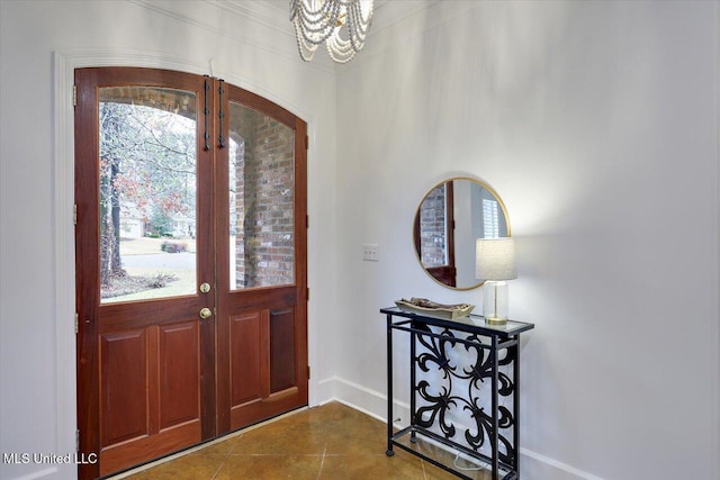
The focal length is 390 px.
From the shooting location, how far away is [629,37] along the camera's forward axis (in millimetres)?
1825

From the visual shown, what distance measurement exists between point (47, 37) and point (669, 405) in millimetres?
3520

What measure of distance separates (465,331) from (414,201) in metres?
1.03

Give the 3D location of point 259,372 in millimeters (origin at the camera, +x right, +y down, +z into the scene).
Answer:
(-748, 987, 2895)

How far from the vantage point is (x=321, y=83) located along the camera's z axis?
328 cm

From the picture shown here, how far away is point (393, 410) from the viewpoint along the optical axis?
2.80 metres

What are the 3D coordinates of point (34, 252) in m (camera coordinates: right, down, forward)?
(-1.67, 0.06, 2.00)

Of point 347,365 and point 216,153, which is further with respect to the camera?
point 347,365

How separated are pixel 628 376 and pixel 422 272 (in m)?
1.27

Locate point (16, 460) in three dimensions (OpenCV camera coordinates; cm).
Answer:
(-172, 110, 195)

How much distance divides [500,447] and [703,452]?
3.02ft

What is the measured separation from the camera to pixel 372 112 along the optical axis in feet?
9.98

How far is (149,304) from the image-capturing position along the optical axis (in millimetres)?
2383

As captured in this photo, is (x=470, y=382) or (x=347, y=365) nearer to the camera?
(x=470, y=382)

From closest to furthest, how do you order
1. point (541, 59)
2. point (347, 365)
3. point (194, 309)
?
point (541, 59), point (194, 309), point (347, 365)

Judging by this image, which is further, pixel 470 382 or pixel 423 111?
pixel 423 111

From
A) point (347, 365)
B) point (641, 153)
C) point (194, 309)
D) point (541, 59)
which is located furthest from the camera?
point (347, 365)

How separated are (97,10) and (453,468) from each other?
3.33 meters

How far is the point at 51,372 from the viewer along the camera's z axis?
2.05 m

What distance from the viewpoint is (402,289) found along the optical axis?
2.84 metres

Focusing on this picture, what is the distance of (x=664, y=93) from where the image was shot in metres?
1.73

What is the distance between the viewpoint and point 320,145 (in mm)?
3256

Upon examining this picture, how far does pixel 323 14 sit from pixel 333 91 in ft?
5.21
